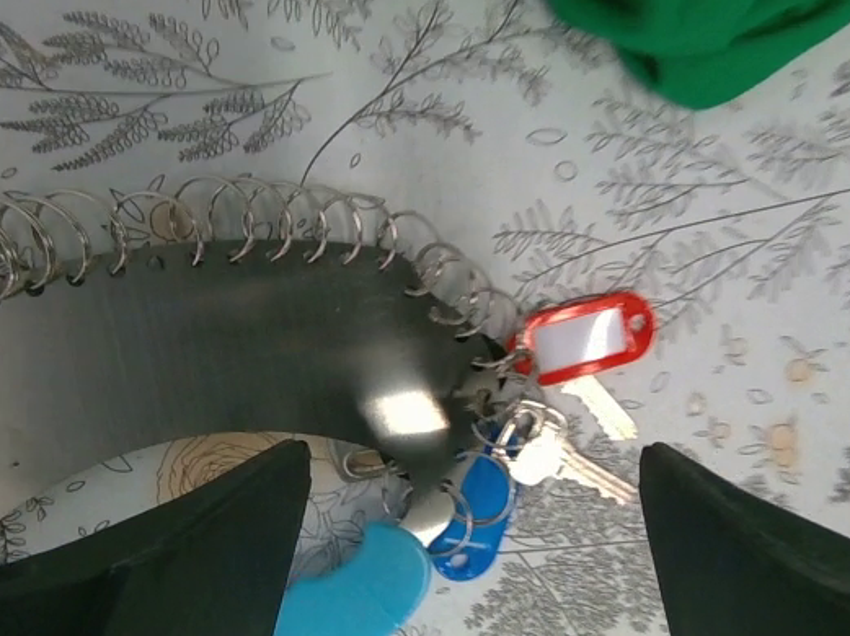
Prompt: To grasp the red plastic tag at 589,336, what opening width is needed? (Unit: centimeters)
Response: Roughly 2.3 cm.

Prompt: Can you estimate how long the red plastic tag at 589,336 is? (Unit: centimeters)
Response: Roughly 4.0 cm.

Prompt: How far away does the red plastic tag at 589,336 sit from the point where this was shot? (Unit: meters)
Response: Roughly 0.193 m.

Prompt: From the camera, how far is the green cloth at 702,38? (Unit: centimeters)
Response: Roughly 16.5 cm.

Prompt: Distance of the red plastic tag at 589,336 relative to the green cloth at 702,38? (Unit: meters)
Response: Roughly 0.086 m.

